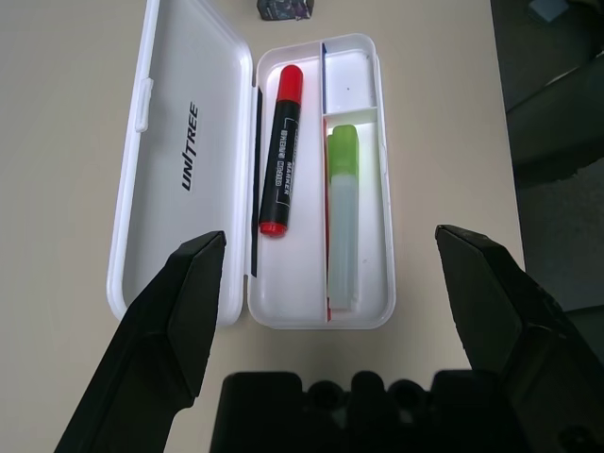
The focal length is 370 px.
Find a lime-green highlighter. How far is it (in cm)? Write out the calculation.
Position in the image: (342, 209)
Endpoints: (343, 125), (343, 310)
Apparent size = 310 - 125 = 185 px
Physical size: about 11.1 cm
Depth = focal length * physical size / apparent size = 370 * 11.1 / 185 = 22.2 cm
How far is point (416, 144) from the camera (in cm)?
23.5
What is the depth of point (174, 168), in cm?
19.3
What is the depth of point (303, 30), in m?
0.29
